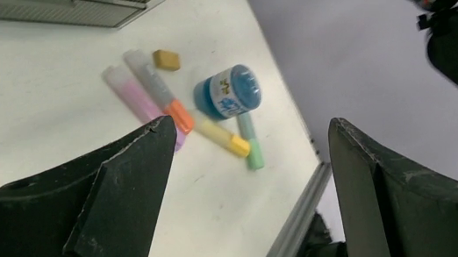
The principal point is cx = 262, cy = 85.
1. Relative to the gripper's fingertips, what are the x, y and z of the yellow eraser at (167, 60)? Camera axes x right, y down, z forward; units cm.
-11.6, -5.0, 28.9
